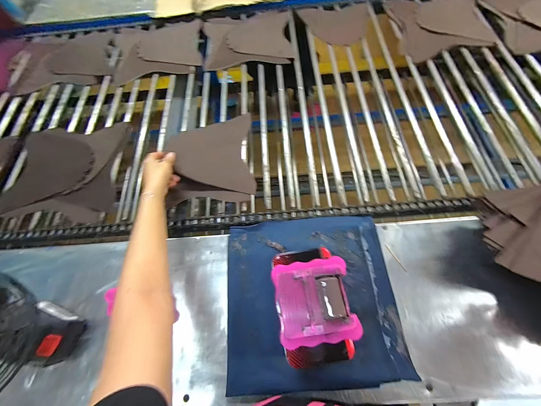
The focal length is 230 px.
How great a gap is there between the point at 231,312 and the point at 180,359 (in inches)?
4.51

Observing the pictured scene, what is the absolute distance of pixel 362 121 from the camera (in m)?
0.629

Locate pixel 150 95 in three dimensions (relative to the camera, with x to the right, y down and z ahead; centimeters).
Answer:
(-37.1, -33.1, 71.9)

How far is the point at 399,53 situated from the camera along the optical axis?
0.726 metres

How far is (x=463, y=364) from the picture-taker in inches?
15.35

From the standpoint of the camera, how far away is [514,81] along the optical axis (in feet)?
2.137

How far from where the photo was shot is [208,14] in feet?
2.751

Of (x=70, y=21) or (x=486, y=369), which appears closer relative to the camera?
(x=486, y=369)

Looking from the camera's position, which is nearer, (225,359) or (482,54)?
(225,359)

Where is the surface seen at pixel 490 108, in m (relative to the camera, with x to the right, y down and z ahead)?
(0.573, -0.246, 0.605)

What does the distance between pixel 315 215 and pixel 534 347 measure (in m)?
0.429

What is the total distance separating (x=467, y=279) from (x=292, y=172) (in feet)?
1.360

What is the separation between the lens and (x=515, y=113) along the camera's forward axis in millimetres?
599

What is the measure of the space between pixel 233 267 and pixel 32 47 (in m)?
1.098

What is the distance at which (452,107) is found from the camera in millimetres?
625

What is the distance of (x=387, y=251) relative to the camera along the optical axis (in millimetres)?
466

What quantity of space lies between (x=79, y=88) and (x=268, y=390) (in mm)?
998

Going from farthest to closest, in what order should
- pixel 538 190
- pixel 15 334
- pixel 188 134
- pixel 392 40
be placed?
pixel 392 40
pixel 188 134
pixel 538 190
pixel 15 334

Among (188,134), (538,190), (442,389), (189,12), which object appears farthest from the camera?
(189,12)

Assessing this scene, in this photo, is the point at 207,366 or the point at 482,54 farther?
the point at 482,54

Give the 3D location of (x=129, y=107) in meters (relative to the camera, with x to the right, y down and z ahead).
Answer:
(-0.422, -0.285, 0.697)

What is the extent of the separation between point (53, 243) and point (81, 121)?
0.393m

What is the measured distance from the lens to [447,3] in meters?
0.811
